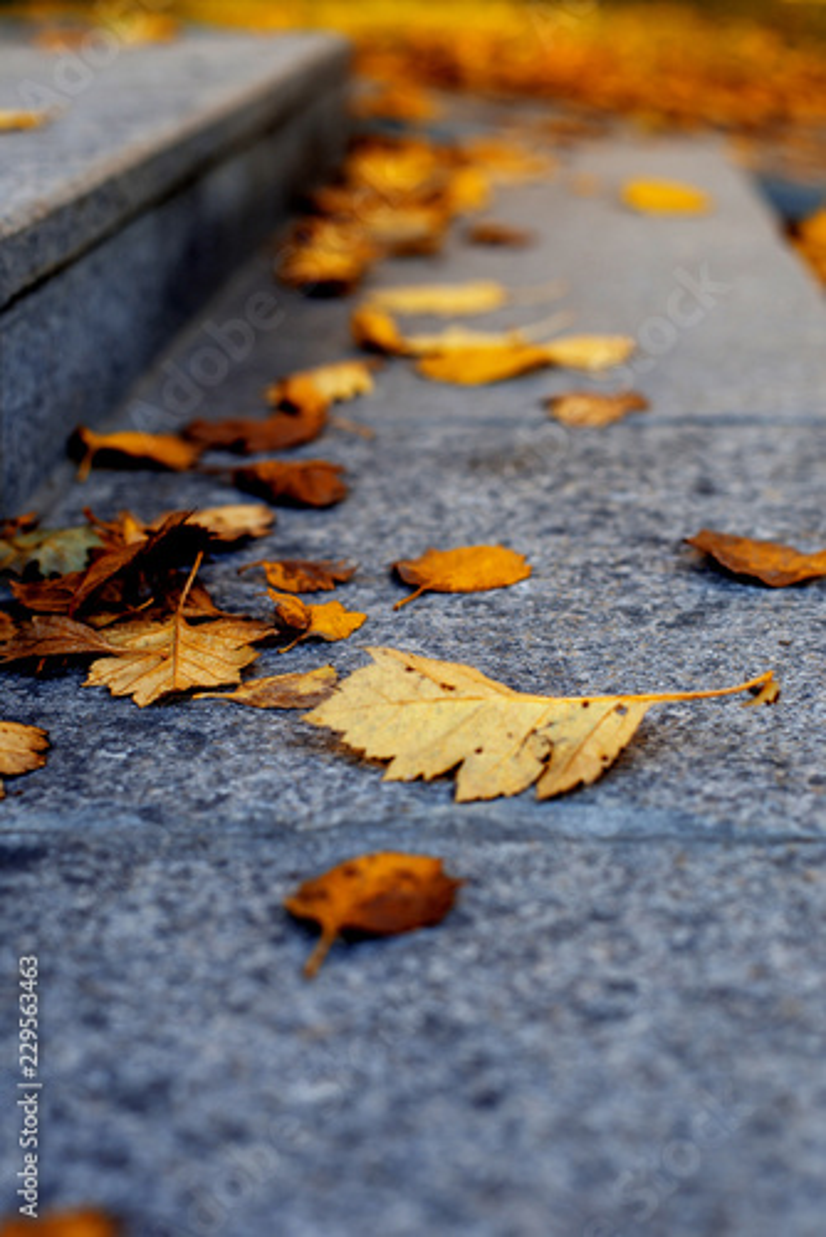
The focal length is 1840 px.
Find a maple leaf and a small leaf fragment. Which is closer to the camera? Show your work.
Maple leaf: pixel (488, 728), depth ≈ 37.3 cm
Small leaf fragment: pixel (374, 899), depth ≈ 33.1 cm
Comparison: 33.1 < 37.3
Answer: small leaf fragment
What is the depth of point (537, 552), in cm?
46.4
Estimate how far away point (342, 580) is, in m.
0.449
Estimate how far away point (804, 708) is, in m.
0.385
